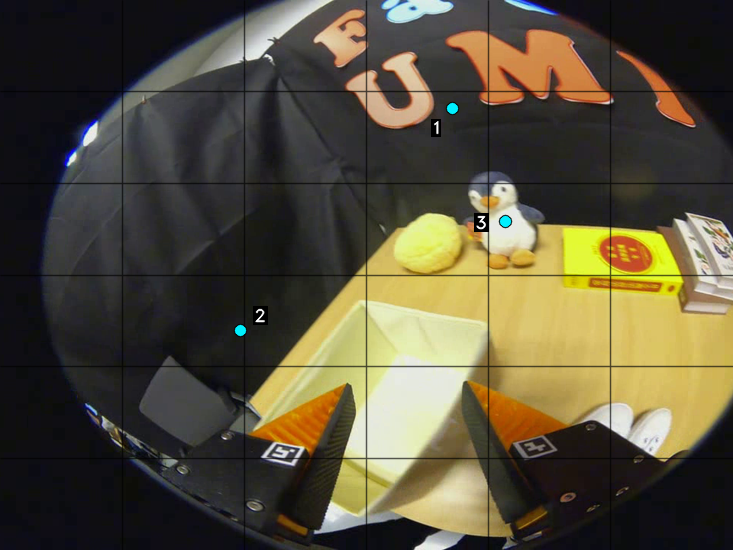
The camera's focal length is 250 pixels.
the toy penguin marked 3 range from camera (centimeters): 44
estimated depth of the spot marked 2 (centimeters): 92
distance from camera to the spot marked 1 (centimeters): 52
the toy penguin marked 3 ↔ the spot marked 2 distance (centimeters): 101
